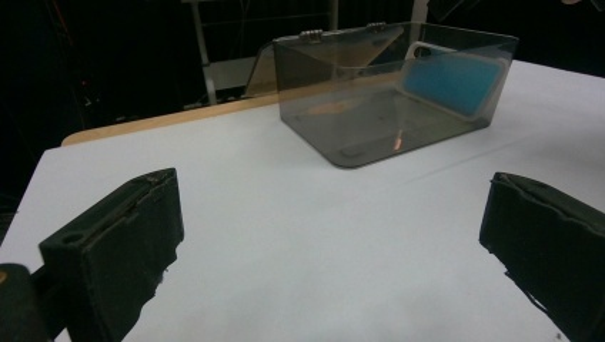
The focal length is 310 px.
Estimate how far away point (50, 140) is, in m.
1.181
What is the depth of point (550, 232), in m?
0.070
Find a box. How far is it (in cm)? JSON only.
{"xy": [390, 89], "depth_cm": 27.3}
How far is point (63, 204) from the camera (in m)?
0.273
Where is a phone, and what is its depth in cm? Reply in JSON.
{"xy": [450, 77], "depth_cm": 30.0}
